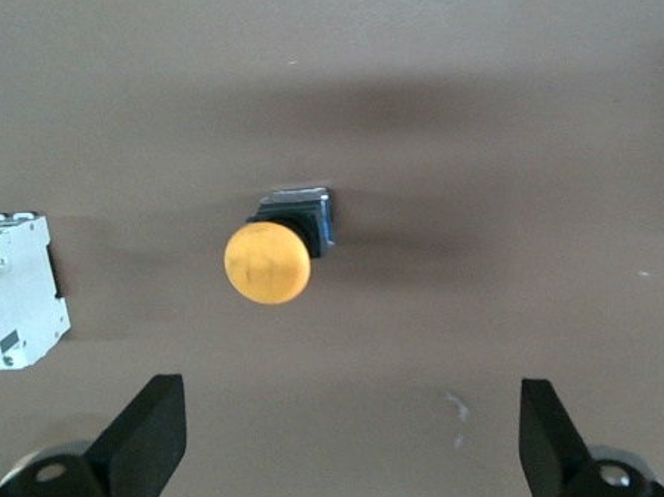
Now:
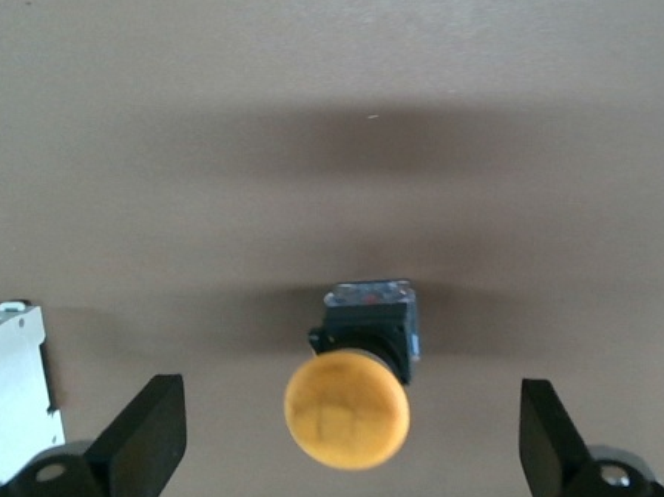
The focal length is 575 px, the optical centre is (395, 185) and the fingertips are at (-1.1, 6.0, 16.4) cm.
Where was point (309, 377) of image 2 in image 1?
[240, 239]
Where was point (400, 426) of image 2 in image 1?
[303, 271]
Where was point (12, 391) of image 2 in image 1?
[29, 276]
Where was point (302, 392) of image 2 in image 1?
[235, 249]
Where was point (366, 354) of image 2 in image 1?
[280, 225]
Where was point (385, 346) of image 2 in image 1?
[298, 225]
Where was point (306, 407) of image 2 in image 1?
[238, 259]
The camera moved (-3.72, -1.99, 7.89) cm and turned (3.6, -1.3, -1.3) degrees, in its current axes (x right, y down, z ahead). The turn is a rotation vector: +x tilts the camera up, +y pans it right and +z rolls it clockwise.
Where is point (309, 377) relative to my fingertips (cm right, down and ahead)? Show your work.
Same point in image 1: (240, 239)
Lens distortion: small
Corrected for the turn = (240, 239) rotated by (-3.6, 1.3, 1.3) degrees = (251, 272)
Parallax in y = 272 - 377 = -105 px
Pixels from centre = 272 - 185 = 87 px
Depth = (focal length · move down - pixels from centre · move ahead) / parallax = (575 · (-1.99) - 87 · 7.89) / (-105) = (-1144.25 - 686.43) / (-105) = -1830.68 / (-105) = 17.4 cm
Right of the camera = (x - centre x) · depth / focal length = (309 - 395) · 17.4 / 575 = -2.6 cm
Down from the camera = (y - centre y) · depth / focal length = (377 - 185) · 17.4 / 575 = 5.8 cm
From the fingertips = (right, down, depth) - fingertips = (-2.6, 5.8, 17.4) - (-1.1, 6.0, 16.4) = (-1.5, -0.2, 1.0) cm
Would closing now pinch that exact spot? maybe
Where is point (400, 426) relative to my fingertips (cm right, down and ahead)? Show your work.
Same point in image 1: (303, 271)
Lens distortion: small
Corrected for the turn = (303, 271) rotated by (-3.6, 1.3, 1.3) degrees = (313, 306)
Parallax in y = 306 - 426 = -120 px
Pixels from centre = 306 - 185 = 121 px
Depth = (focal length · move down - pixels from centre · move ahead) / parallax = (575 · (-1.99) - 121 · 7.89) / (-120) = (-1144.25 - 954.69) / (-120) = -2098.94 / (-120) = 17.5 cm
Right of the camera = (x - centre x) · depth / focal length = (400 - 395) · 17.5 / 575 = 0.2 cm
Down from the camera = (y - centre y) · depth / focal length = (426 - 185) · 17.5 / 575 = 7.3 cm
From the fingertips = (right, down, depth) - fingertips = (0.2, 7.3, 17.5) - (-1.1, 6.0, 16.4) = (1.3, 1.3, 1.1) cm
Would closing now pinch that exact spot? maybe
